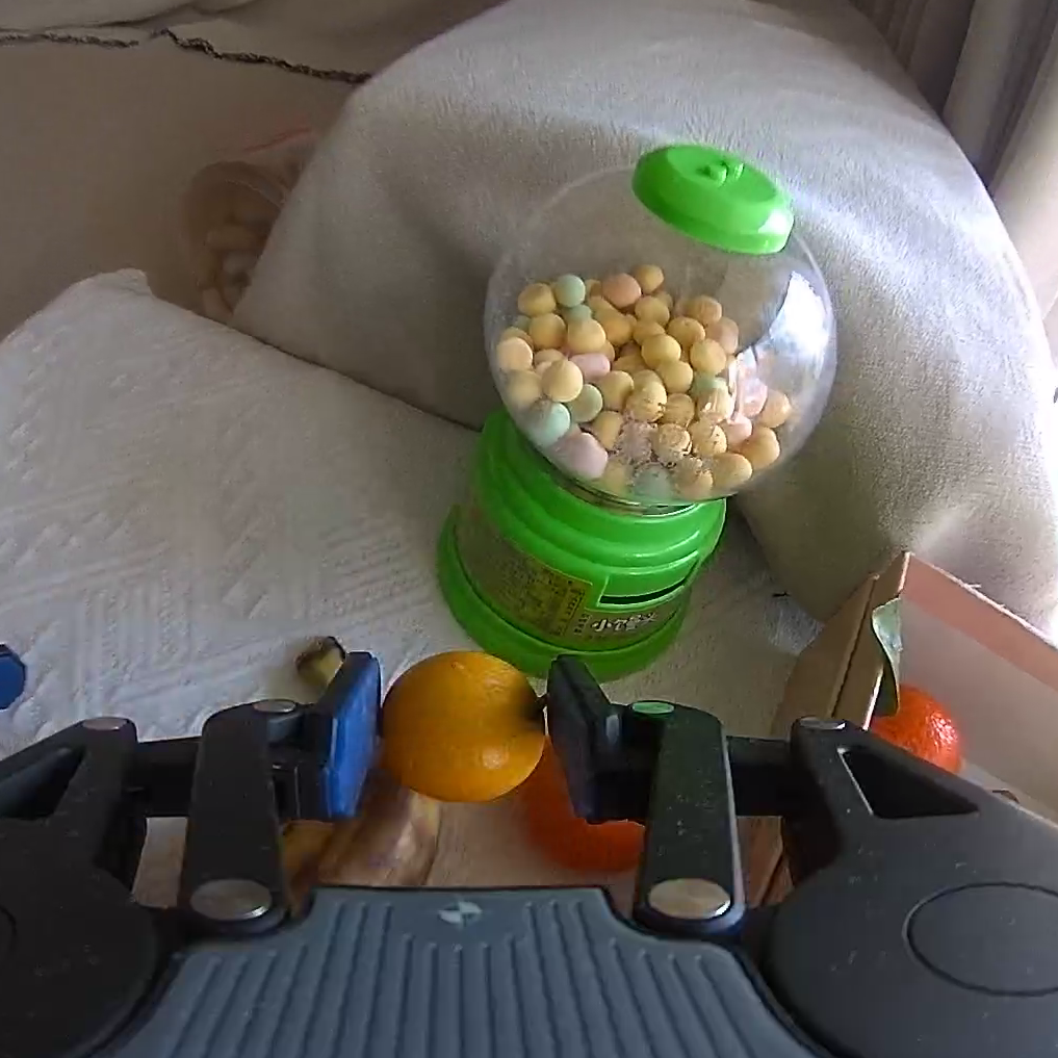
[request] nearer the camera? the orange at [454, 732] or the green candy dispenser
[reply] orange
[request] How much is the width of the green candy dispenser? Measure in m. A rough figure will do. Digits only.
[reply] 0.08
